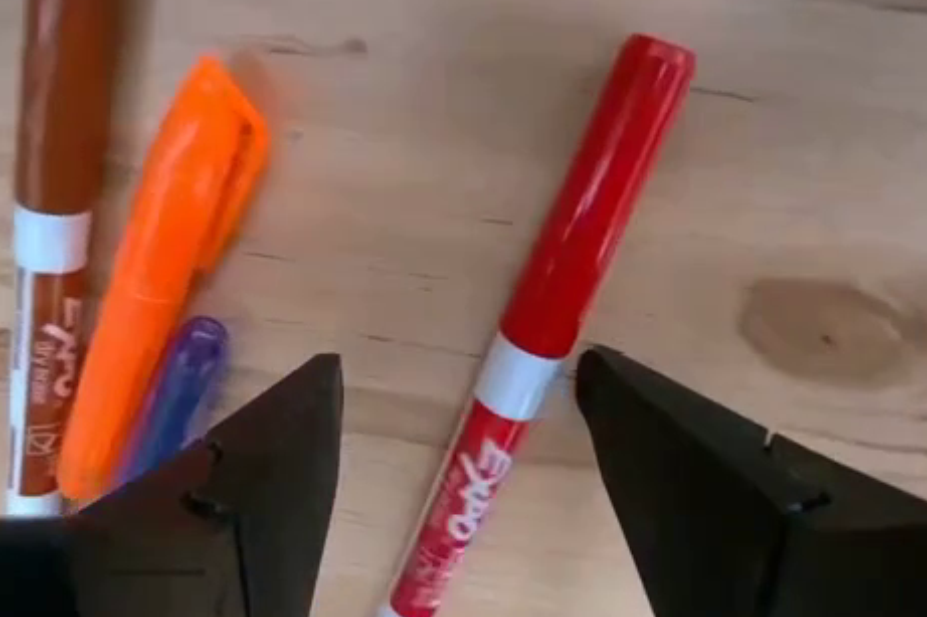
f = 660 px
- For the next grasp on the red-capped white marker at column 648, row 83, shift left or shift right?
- Right, I think.
